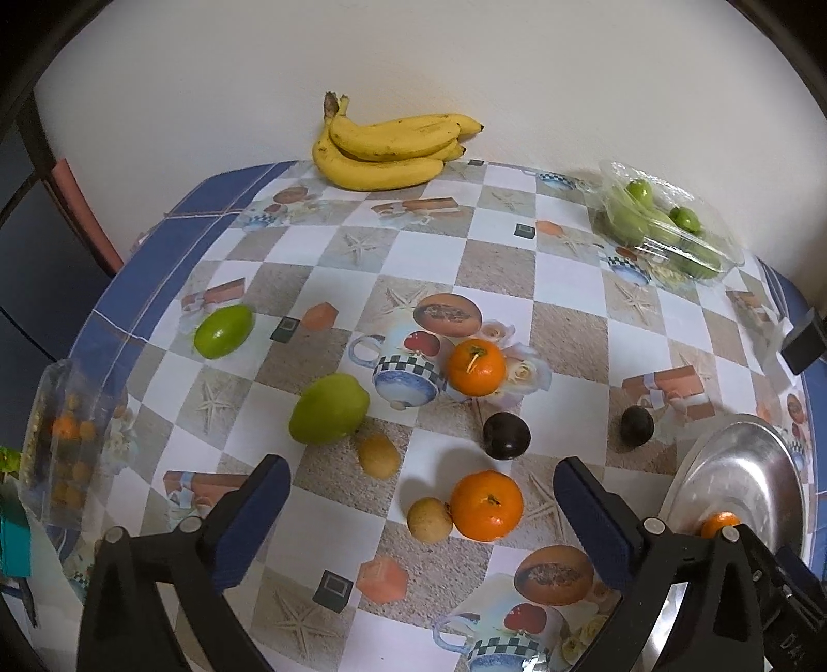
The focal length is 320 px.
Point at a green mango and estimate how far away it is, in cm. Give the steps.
Position in the image: (331, 409)
Opposite edges: (311, 443), (350, 375)
Apparent size = √((350 - 311)² + (443 - 375)²) = 78 px
Real size ≈ 4.8 cm
Distance = focal length × real size / apparent size = 320 × 4.8 / 78 = 19.7 cm
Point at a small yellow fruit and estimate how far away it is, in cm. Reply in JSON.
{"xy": [429, 521], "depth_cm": 15.4}
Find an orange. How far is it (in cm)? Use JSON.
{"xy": [486, 502], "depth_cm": 14.8}
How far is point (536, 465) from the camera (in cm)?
18.6
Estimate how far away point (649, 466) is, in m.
0.174
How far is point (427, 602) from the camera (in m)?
0.148
